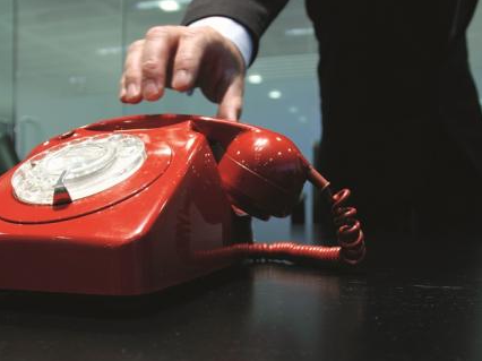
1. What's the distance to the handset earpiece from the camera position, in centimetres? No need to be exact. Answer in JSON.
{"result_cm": 50}
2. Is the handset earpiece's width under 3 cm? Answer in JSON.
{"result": false}
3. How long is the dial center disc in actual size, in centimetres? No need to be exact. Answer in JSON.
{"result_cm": 9}
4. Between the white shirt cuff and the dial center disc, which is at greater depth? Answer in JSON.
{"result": "white shirt cuff"}
